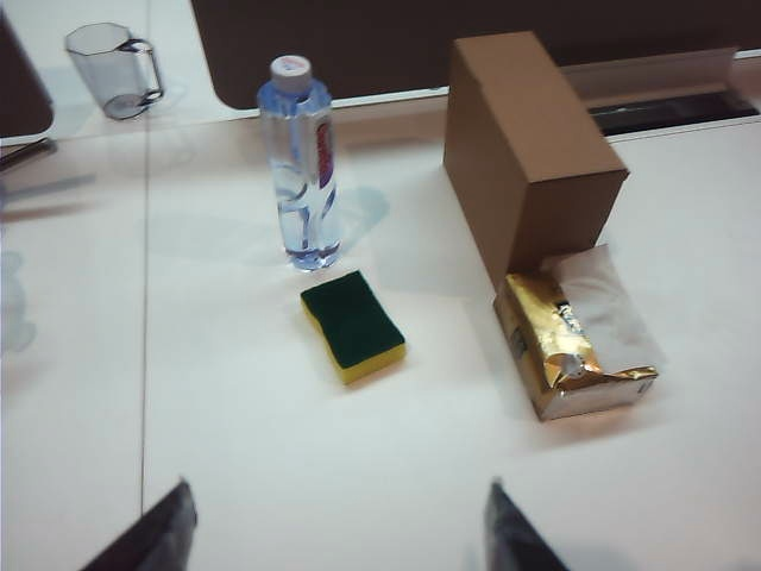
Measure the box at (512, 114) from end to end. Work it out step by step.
True span ≈ 25.3 cm
Opposite edges: (480, 37), (570, 251)
Span in pixels = √((570 − 480)² + (251 − 37)²) = 232 px
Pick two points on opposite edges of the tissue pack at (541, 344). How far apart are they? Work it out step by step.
True span ≈ 14.7 cm
Opposite edges: (495, 303), (611, 406)
Span in pixels = √((611 − 495)² + (406 − 303)²) = 155 px
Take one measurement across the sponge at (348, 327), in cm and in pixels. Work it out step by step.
True span ≈ 6.5 cm
Opposite edges: (326, 339), (382, 309)
Span in pixels = √((382 − 326)² + (339 − 309)²) = 64 px
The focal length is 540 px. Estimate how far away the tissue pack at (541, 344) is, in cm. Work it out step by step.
Depth = focal length × true span / span in pixels = 540 × 14.7 / 155 = 51.2 cm
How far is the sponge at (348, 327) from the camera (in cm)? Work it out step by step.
Depth = focal length × true span / span in pixels = 540 × 6.5 / 64 = 54.8 cm
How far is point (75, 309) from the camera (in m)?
0.57
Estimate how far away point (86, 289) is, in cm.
58.5
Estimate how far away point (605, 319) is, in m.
0.51
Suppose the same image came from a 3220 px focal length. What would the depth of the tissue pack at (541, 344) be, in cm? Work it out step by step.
Depth = focal length × true span / span in pixels = 3220 × 14.7 / 155 = 305.4 cm
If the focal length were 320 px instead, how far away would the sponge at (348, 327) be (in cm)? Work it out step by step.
Depth = focal length × true span / span in pixels = 320 × 6.5 / 64 = 32.5 cm
